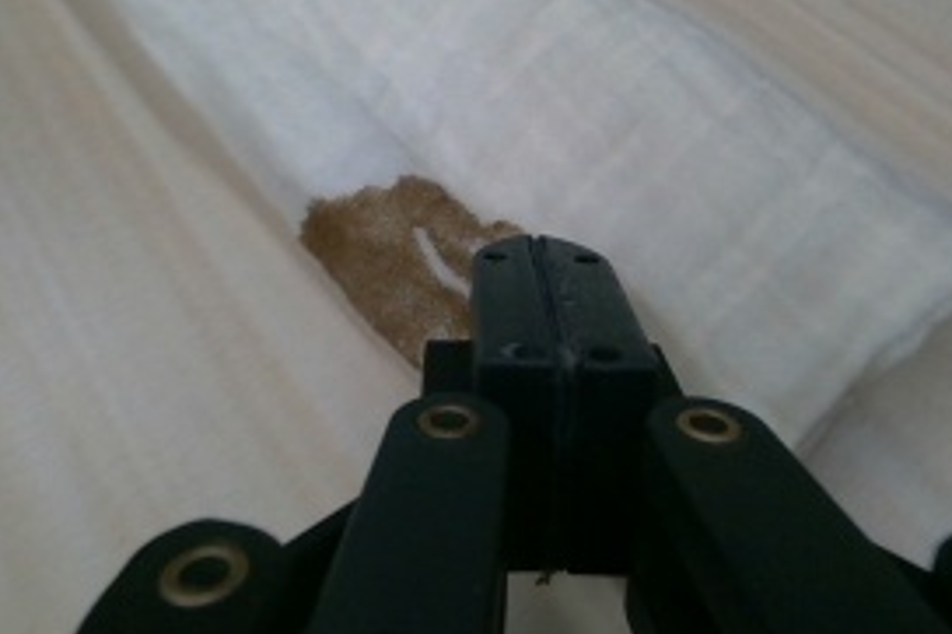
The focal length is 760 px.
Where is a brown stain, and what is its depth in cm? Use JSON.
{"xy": [362, 232], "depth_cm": 11.1}
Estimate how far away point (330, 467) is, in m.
0.114
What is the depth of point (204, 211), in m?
0.137
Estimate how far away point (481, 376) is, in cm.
7.4
